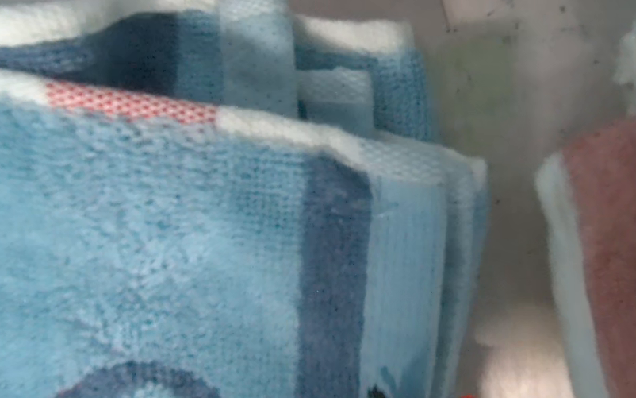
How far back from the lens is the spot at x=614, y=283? 9.6 centimeters
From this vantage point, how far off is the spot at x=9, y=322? 10.8 centimeters
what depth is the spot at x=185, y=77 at 10.6 centimeters
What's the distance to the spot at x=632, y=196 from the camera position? 8.9 centimeters
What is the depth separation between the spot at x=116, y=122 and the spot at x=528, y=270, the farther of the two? 2.2 centimeters
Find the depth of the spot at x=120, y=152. 9.4 centimeters
